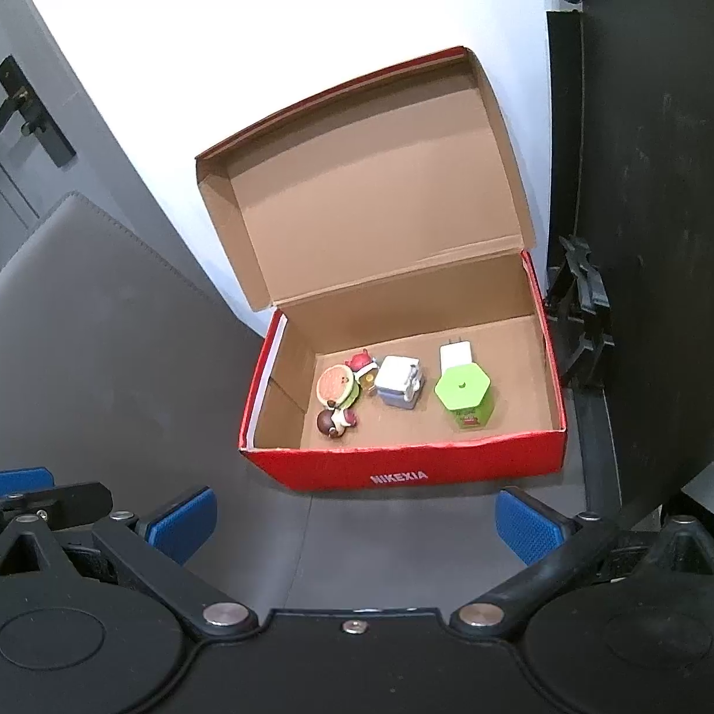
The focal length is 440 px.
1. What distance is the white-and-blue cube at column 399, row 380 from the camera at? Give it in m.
0.481 m.
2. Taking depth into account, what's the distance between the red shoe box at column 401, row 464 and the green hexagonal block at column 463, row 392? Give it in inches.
4.0 in.
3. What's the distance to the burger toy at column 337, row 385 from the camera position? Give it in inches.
20.9 in.
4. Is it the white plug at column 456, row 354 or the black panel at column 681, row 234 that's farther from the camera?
The white plug.
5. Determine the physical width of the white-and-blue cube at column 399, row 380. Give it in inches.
2.1 in.
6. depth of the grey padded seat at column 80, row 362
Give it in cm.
36.9 cm.
